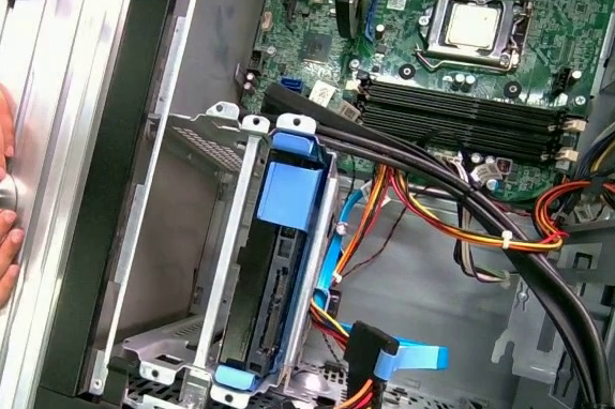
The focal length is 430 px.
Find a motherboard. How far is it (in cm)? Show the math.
Position in the image: (523, 47)
Edge pixels: (243, 93), (591, 93)
Size in the image = 591 − 243 = 348 px
True size ≈ 24.8 cm
Distance = focal length × true size ÷ size in the image = 430 × 24.8 ÷ 348 = 30.6 cm
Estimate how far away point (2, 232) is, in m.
0.335
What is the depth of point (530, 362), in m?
0.252
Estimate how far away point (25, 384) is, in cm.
37.8
